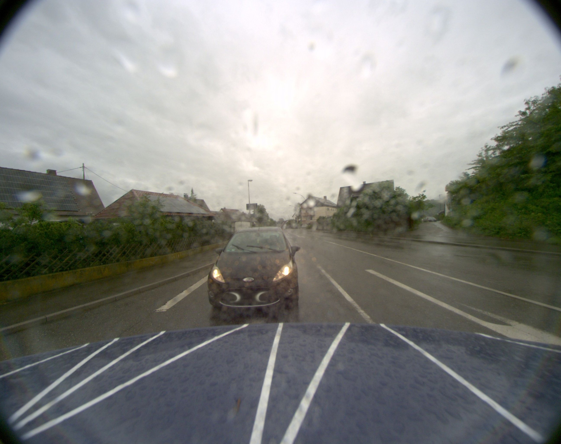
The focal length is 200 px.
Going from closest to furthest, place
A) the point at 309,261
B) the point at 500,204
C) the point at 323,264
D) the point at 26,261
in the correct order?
the point at 26,261, the point at 323,264, the point at 309,261, the point at 500,204

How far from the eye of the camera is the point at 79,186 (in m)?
24.1

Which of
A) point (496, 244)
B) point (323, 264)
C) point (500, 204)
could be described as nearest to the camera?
point (323, 264)

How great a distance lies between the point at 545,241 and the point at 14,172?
4160 centimetres

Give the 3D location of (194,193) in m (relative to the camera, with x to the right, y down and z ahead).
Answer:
(-19.76, -6.81, 44.56)

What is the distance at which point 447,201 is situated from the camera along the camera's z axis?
30.9 m

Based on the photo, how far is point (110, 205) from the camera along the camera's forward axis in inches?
701

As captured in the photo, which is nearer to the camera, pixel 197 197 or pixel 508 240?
pixel 508 240

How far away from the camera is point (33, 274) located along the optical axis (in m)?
4.79

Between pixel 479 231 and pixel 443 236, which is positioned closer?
pixel 479 231

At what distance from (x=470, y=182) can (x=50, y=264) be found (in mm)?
31856

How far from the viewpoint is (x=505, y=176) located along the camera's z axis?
1465 cm

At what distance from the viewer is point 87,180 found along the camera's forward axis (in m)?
25.3

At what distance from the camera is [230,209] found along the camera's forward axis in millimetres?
75501

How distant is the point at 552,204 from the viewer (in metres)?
10.3

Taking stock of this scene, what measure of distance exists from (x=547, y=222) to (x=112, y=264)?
18966mm

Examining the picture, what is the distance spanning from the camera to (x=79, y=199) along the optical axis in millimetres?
23020

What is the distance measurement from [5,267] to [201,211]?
1588 cm

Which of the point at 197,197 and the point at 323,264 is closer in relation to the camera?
the point at 323,264

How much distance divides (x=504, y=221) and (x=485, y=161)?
27.5 feet

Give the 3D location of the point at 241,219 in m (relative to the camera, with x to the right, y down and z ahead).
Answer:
(-8.23, -0.98, 40.64)

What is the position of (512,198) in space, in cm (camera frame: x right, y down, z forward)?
(1626, -179, 1388)

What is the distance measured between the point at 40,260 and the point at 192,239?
18.6 ft
